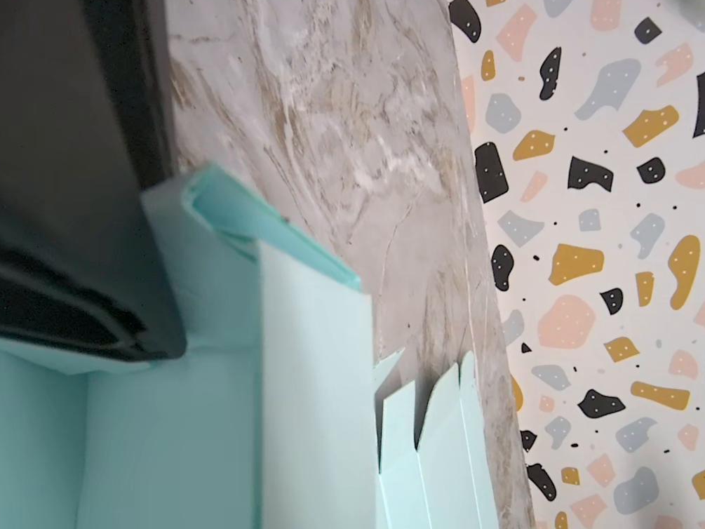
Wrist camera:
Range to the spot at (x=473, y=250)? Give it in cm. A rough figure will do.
47 centimetres.
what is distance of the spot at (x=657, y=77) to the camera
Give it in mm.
462 millimetres.
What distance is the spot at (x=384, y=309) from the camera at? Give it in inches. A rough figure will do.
12 inches.
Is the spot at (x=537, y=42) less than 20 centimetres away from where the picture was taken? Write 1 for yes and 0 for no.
0
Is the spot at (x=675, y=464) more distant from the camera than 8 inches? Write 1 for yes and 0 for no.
1
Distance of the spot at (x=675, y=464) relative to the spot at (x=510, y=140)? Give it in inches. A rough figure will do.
14 inches.
